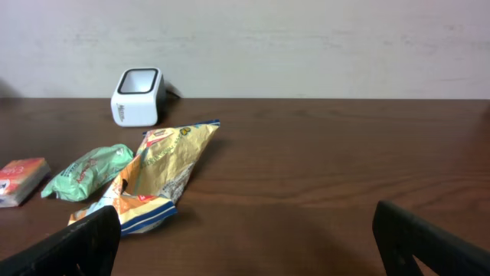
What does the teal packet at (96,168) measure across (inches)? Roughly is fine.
roughly 2 in
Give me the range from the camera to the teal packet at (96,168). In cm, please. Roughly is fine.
roughly 34 cm
